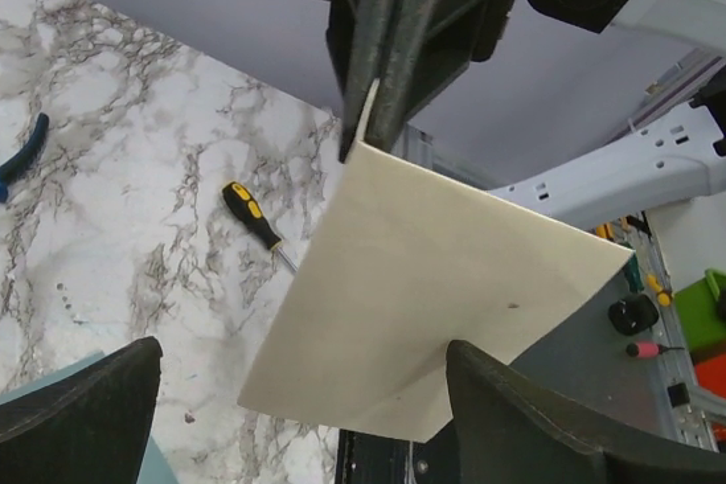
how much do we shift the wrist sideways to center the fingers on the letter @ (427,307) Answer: right by 3.4 cm
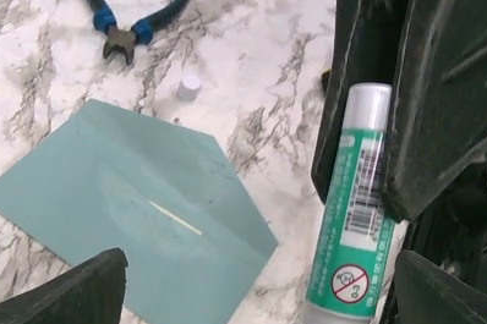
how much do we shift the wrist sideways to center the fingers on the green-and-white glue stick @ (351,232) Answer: right by 2.5 cm
